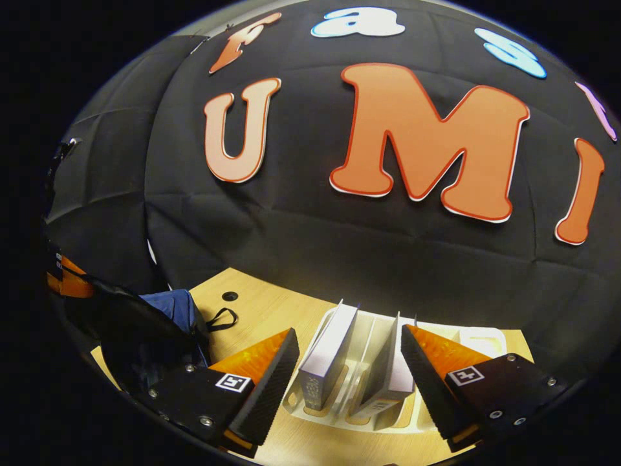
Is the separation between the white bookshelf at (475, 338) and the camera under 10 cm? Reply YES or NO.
NO

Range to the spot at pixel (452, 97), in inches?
7.9

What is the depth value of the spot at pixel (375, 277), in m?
0.440

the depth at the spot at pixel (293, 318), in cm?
51.7

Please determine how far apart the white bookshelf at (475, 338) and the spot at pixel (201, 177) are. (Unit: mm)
778

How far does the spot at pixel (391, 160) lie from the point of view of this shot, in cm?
30.9

